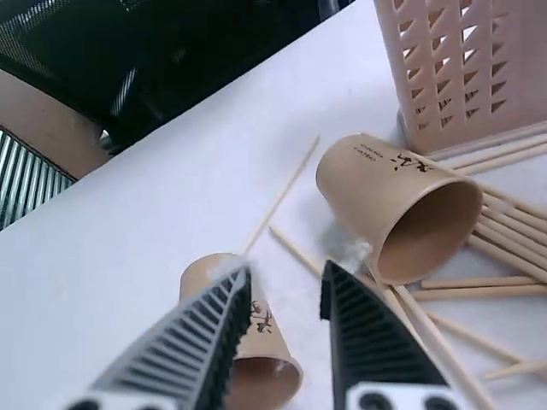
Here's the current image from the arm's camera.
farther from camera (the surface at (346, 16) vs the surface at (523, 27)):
the surface at (346, 16)
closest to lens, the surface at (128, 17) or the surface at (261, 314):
the surface at (261, 314)
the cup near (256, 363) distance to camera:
0.238 m
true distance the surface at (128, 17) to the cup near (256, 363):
0.529 m
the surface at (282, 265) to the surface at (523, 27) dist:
0.204 m
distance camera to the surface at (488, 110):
0.252 m
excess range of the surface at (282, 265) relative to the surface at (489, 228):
0.053 m
